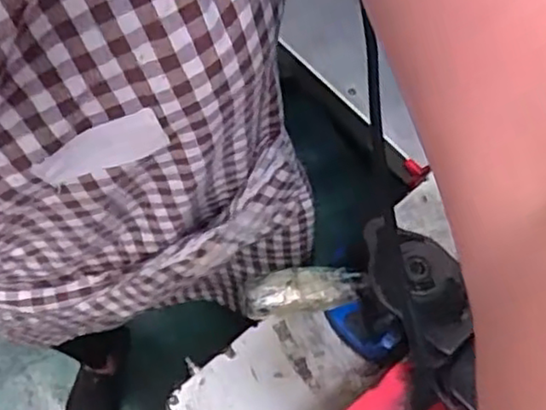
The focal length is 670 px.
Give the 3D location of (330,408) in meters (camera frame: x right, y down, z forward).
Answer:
(0.044, 0.159, 0.535)

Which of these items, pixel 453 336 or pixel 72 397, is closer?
pixel 453 336

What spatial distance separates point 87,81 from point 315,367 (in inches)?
13.91

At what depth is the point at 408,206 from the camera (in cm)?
61.2

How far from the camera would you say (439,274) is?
0.51 metres

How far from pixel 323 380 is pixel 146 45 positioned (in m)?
0.36

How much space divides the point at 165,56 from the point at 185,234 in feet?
0.60

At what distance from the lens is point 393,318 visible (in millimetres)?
501

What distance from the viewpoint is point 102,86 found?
0.868 ft

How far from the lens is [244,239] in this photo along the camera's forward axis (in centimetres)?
52.0

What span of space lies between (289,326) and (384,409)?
10.2cm

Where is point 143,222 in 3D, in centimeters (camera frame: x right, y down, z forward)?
(-7.9, 1.1, 40.1)

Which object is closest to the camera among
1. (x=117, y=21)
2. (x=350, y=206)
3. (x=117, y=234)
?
(x=117, y=21)

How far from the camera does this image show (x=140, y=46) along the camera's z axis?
0.25 meters

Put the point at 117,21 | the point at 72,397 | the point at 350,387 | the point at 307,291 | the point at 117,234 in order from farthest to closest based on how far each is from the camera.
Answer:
the point at 72,397 → the point at 350,387 → the point at 307,291 → the point at 117,234 → the point at 117,21

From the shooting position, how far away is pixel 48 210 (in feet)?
1.11

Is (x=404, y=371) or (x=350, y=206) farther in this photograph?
(x=350, y=206)

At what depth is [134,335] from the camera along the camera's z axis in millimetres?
1385

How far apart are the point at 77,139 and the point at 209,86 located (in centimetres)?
6.1

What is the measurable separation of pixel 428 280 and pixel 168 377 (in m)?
0.94

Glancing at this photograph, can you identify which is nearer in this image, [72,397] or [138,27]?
[138,27]

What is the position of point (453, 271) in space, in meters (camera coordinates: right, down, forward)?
(0.134, 0.049, 0.517)

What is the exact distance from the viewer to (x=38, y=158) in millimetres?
278
